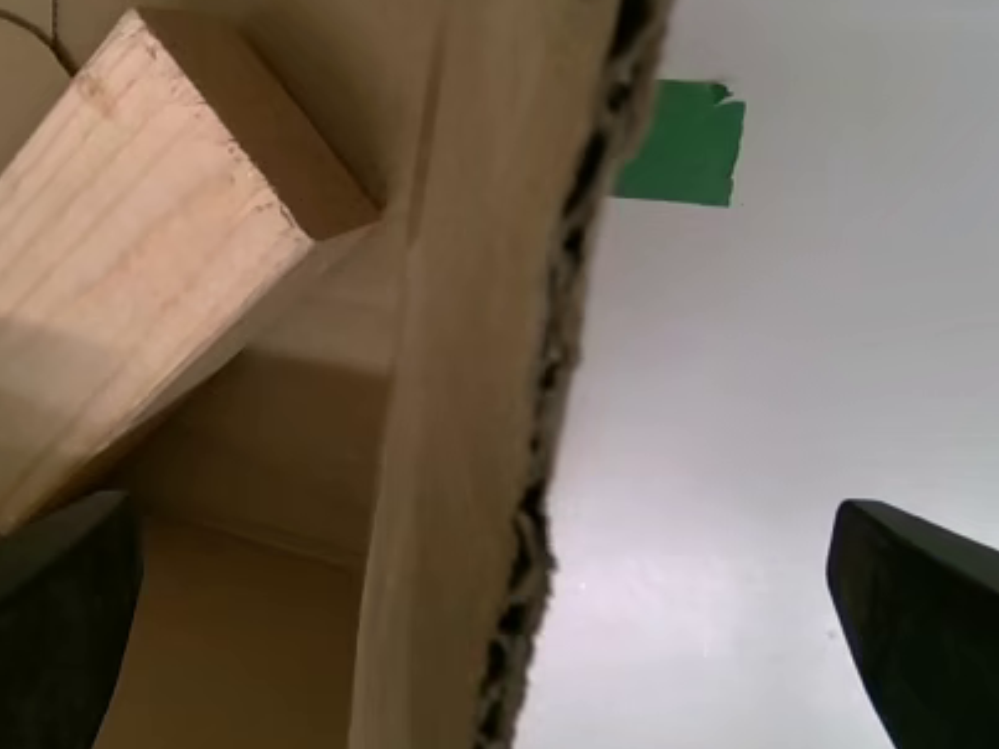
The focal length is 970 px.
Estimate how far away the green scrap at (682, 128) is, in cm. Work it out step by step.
Actual size ≈ 2.5 cm
Opposite edges: (674, 198), (688, 83)
Size in the image = sqrt((688 - 674)^2 + (198 - 83)^2) = 116 px
Distance = focal length * actual size / size in the image = 970 * 2.5 / 116 = 20.9 cm
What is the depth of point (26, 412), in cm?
23.5
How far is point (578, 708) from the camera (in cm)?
26.1
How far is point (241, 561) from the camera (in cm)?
25.7
